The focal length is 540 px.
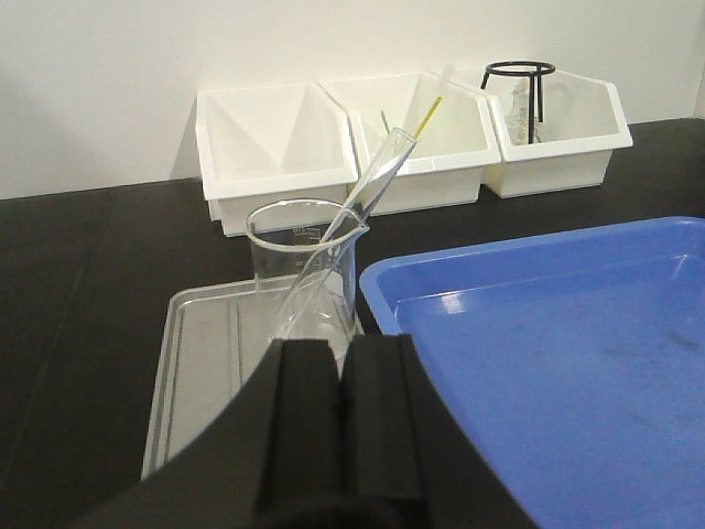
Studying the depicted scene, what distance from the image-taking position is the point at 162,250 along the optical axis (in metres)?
0.551

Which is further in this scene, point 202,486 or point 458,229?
point 458,229

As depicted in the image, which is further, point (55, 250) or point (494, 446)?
point (55, 250)

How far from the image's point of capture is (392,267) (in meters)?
0.435

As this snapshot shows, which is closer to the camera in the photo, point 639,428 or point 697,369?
point 639,428

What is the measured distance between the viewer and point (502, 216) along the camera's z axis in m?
0.581

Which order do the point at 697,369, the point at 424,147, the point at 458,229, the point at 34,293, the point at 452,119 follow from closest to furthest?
the point at 697,369 < the point at 34,293 < the point at 458,229 < the point at 452,119 < the point at 424,147

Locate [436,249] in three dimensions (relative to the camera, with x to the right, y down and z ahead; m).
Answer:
(0.095, 0.008, 0.524)

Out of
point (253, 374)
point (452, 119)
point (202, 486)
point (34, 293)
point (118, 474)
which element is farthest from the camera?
point (452, 119)

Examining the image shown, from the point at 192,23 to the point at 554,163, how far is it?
459 mm

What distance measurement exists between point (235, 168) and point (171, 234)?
0.173 metres

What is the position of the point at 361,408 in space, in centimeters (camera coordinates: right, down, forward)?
(0.4, 2.7, 8.9)

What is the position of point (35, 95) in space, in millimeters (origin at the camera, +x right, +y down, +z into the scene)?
(-365, -176, 661)

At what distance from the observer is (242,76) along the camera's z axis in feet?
2.305

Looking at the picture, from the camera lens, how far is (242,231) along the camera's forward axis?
568 millimetres

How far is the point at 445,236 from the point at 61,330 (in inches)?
13.99

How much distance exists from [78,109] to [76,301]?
0.311 metres

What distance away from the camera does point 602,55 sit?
2.643 feet

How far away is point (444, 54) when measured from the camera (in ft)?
2.462

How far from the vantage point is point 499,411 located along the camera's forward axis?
0.334 m

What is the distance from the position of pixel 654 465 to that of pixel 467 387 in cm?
10.8

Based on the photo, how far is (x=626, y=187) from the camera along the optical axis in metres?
0.635

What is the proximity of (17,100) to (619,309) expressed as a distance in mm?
686
